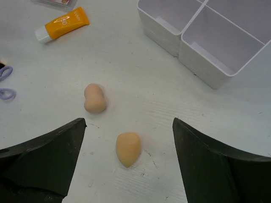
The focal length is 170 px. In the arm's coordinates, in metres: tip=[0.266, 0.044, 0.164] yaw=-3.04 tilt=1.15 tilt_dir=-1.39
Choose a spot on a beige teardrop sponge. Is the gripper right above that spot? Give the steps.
Beige teardrop sponge: at (127, 149)
Going straight down, the gripper lands at: (148, 135)
Offset right in the image ≈ -0.028 m
Offset up in the image ≈ -0.024 m
Image right, in the arm's axes = (cos(yaw), sin(yaw)) = (cos(-3.04), sin(-3.04)) = (-0.995, -0.101)
Image up, in the arm's axes = (-sin(yaw), cos(yaw)) = (0.101, -0.995)
Move = offset right * image right + offset up * image up = -0.028 * (-0.995, -0.101) + (-0.024) * (0.101, -0.995) = (0.025, 0.027) m
Target = tip + move = (0.266, 0.044) + (0.025, 0.027) = (0.291, 0.071) m
Length of the move = sqrt(0.025^2 + 0.027^2) = 0.037 m
Lined up (within 0.02 m)? 0.037 >= 0.02, so no
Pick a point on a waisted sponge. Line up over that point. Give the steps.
Waisted sponge: at (94, 98)
Going straight down, the gripper lands at: (148, 135)
Offset right in the image ≈ -0.088 m
Offset up in the image ≈ 0.061 m
Image right, in the arm's axes = (cos(yaw), sin(yaw)) = (cos(-3.04), sin(-3.04)) = (-0.995, -0.101)
Image up, in the arm's axes = (-sin(yaw), cos(yaw)) = (0.101, -0.995)
Move = offset right * image right + offset up * image up = -0.088 * (-0.995, -0.101) + 0.061 * (0.101, -0.995) = (0.094, -0.052) m
Target = tip + move = (0.266, 0.044) + (0.094, -0.052) = (0.360, -0.008) m
Length of the move = sqrt(0.094^2 + (-0.052)^2) = 0.107 m
Lined up already (within 0.02 m)? 0.107 >= 0.02, so no
